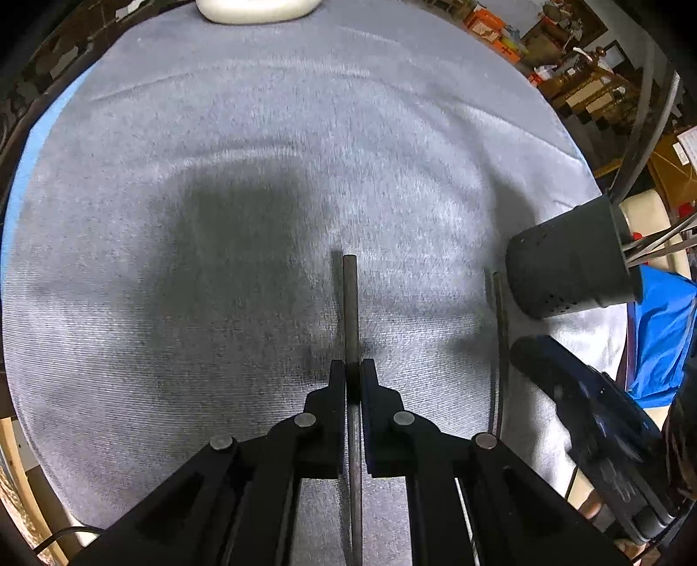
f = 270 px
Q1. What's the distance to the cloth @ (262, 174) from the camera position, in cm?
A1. Close to 13.6 centimeters.

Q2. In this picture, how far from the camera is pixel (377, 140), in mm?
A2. 164 millimeters, roughly.

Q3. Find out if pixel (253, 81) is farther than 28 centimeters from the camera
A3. no

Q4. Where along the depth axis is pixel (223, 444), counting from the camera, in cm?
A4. It's about 6.9 centimeters away.

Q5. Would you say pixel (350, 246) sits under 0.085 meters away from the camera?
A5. no

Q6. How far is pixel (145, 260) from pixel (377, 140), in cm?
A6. They're about 16.6 centimeters apart.

